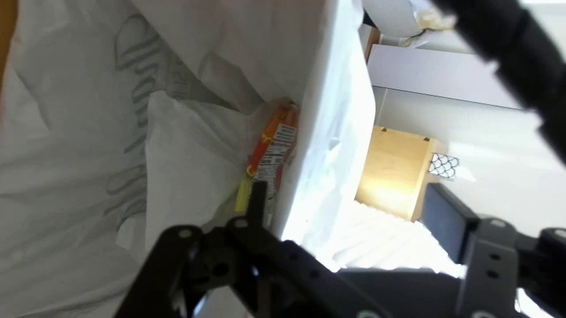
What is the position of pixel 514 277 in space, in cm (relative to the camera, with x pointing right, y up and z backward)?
(6.0, -3.0, -8.5)

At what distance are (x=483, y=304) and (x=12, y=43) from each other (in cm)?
28.5

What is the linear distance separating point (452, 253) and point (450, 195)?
25 mm

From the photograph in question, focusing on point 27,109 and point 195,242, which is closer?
point 195,242

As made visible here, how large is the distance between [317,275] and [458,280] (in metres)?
0.042

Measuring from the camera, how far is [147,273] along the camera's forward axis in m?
0.090

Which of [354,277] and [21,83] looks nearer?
[354,277]

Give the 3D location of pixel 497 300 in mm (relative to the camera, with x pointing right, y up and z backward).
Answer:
(48, -32, -73)

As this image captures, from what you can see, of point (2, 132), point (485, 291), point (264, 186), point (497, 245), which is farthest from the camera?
point (2, 132)

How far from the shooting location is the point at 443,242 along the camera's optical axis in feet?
0.462

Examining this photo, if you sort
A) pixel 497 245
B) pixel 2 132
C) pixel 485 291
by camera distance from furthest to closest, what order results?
pixel 2 132 > pixel 497 245 > pixel 485 291

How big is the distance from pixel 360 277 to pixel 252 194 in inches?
2.46

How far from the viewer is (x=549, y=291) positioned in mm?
113

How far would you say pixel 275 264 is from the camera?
0.088 metres

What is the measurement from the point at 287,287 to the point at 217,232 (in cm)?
4.3

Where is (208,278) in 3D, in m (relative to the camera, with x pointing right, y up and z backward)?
(-0.027, -0.042, -0.114)

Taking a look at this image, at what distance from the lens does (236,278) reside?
11.7 centimetres

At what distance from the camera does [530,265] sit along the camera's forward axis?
0.369 feet

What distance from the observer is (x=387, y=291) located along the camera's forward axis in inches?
3.40

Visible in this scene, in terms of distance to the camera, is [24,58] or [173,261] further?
[24,58]

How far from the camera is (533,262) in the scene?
11.2 centimetres

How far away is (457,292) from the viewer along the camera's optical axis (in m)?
0.086

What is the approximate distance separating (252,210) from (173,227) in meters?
0.031
